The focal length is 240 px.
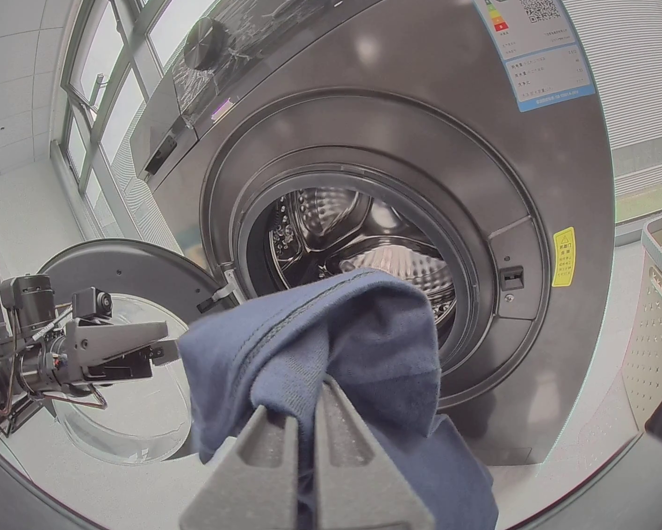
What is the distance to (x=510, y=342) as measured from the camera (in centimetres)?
22.7

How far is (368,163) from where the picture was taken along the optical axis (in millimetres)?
203

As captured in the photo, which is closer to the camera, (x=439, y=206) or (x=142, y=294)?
(x=439, y=206)

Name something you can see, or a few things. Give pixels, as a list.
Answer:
- blue cloth (319, 345)

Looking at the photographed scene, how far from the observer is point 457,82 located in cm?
13.4

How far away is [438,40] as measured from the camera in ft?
0.398

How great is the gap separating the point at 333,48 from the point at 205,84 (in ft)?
0.484

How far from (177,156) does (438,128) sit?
32.7 cm

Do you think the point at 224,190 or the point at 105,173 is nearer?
the point at 224,190

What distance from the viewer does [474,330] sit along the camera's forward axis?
0.240 m

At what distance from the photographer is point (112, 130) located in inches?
58.86

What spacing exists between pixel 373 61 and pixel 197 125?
0.215 meters

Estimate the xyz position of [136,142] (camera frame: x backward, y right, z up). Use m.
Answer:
(-0.311, -0.339, 0.212)

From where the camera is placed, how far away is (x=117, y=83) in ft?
3.742

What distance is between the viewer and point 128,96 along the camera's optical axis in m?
1.182

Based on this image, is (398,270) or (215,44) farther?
(398,270)

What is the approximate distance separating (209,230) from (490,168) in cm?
36.3

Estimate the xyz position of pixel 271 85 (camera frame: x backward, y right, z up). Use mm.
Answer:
(-184, -51, 165)
